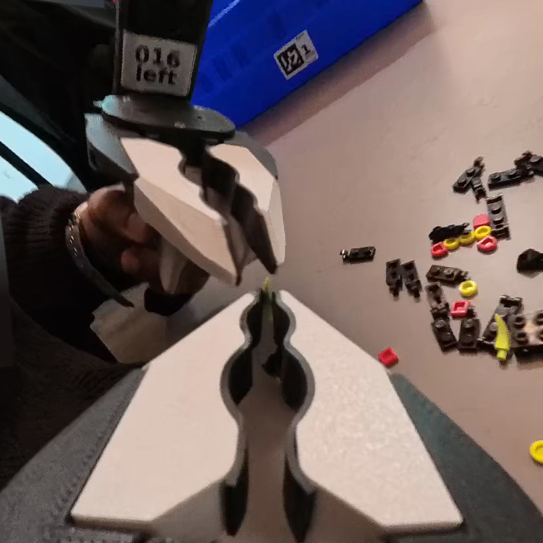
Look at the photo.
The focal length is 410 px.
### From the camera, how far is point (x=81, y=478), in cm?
6.5 cm

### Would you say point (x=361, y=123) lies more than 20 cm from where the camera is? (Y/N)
Y

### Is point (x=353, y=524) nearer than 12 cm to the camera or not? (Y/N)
Y

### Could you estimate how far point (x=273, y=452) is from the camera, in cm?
20.7 cm

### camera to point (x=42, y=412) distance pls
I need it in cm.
24.5 cm

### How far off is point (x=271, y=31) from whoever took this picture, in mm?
454 mm

